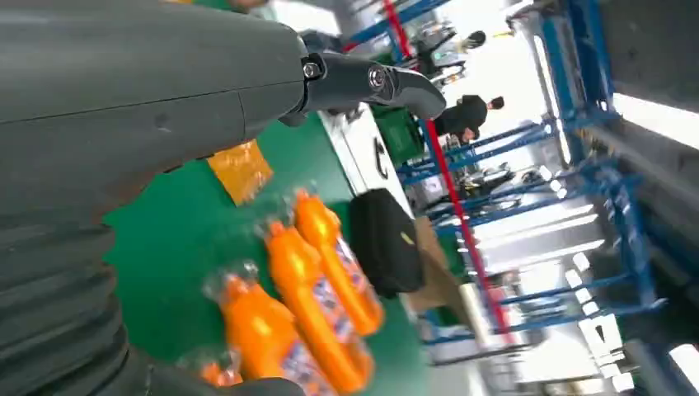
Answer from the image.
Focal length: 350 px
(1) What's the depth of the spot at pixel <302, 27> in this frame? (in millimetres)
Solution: 915 mm.
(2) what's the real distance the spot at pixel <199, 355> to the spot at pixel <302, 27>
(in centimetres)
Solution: 82.3 cm.
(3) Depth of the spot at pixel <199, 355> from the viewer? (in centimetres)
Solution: 36.0 cm.
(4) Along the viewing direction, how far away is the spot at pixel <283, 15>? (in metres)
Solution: 0.845 m.
